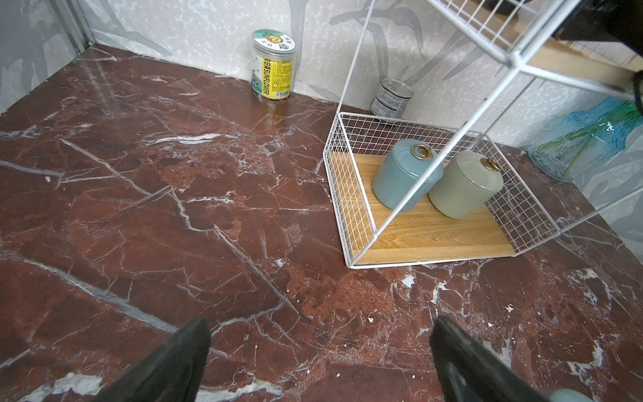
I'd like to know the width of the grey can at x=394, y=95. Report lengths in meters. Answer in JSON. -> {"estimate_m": 0.067}
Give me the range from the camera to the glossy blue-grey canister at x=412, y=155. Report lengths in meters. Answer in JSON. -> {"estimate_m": 0.300}
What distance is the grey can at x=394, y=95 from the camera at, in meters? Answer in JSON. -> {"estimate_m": 0.465}
